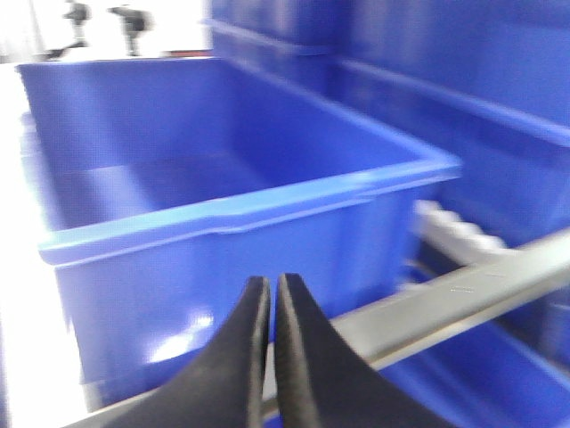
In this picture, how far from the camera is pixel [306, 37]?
31.8 inches

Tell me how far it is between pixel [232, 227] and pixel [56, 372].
7.8 inches

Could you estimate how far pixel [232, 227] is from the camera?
12.3 inches

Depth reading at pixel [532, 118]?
20.8 inches

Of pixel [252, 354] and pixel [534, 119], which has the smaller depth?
pixel [252, 354]

